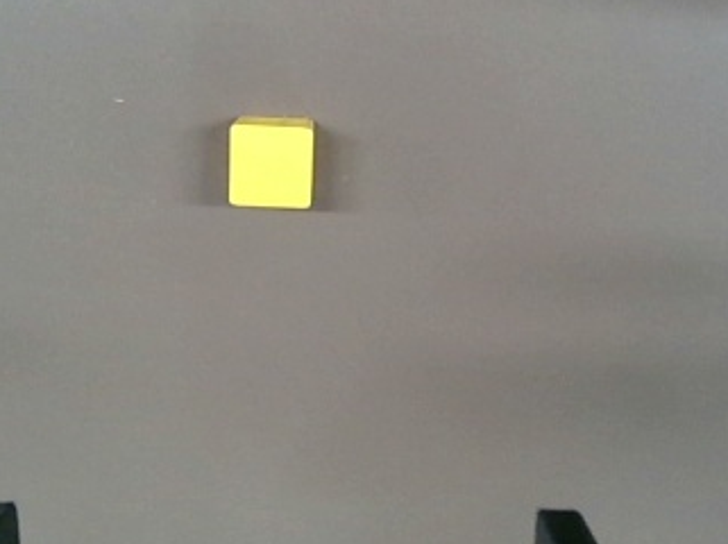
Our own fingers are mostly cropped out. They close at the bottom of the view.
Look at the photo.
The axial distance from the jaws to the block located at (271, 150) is 37 cm.
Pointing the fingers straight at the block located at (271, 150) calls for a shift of 3 cm to the left and 5 cm up.
